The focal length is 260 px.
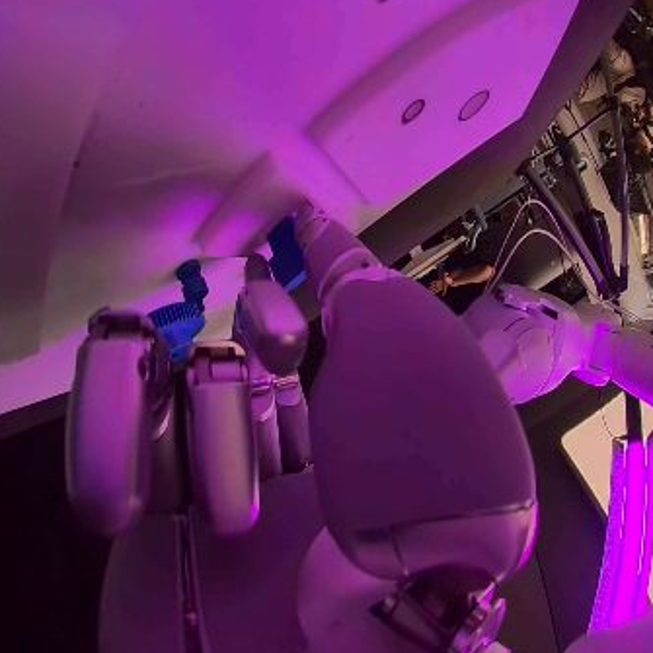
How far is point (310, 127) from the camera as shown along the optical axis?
0.092 meters

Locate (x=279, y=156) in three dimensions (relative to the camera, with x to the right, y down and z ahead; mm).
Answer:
(-19, -55, 97)

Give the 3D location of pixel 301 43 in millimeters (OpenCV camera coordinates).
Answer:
(-7, -66, 59)

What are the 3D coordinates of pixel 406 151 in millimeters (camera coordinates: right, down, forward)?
(46, -80, 133)

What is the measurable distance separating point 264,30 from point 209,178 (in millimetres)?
49

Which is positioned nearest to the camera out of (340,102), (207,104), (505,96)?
(207,104)

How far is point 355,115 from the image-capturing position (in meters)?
0.089

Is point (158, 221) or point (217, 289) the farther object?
point (217, 289)

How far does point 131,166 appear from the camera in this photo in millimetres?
61

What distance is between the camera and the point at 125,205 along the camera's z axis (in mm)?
70

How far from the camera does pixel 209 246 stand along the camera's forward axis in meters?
0.111

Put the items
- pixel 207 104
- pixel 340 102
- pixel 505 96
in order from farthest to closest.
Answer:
pixel 505 96, pixel 340 102, pixel 207 104

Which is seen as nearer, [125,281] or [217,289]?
[125,281]

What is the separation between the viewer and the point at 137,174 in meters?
0.064

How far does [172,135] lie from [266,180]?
41 mm

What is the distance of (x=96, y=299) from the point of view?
96 mm

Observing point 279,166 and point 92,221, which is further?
point 279,166

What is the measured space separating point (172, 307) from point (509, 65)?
0.227m

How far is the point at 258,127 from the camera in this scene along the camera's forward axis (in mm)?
79

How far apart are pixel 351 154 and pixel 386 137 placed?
0.065 feet

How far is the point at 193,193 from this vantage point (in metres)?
0.088

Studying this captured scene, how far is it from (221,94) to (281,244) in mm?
70

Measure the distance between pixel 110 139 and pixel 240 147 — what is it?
4.5 cm
